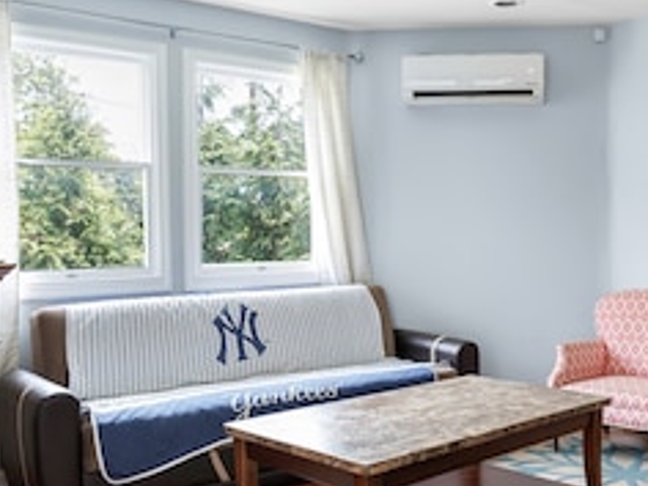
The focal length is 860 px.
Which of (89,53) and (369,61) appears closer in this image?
(89,53)

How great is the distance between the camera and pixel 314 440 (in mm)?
2706

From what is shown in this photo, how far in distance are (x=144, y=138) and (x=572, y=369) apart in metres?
2.57

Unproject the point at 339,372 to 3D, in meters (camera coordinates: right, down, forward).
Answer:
(0.09, 0.68, 4.43)

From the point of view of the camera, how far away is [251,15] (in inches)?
194

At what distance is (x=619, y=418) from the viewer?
4036 mm

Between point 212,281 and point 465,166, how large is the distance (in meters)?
1.64

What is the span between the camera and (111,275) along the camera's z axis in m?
4.51

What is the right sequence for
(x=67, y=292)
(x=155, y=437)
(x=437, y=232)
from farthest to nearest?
(x=437, y=232), (x=67, y=292), (x=155, y=437)

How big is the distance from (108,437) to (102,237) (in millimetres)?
1379

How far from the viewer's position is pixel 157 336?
13.8 ft

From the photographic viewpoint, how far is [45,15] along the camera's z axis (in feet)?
14.1

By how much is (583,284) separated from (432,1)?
185cm

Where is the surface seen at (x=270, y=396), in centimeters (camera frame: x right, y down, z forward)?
(-23, 70, 387)

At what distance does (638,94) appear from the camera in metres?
4.83

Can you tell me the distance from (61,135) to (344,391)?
189 cm

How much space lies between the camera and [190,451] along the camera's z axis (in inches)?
141

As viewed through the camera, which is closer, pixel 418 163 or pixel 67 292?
pixel 67 292

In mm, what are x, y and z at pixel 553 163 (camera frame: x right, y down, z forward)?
(1371, -466, 5020)

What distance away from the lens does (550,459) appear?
4192 millimetres

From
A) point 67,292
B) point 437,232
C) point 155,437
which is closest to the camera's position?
point 155,437

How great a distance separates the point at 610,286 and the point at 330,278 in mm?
1675

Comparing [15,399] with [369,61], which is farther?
[369,61]
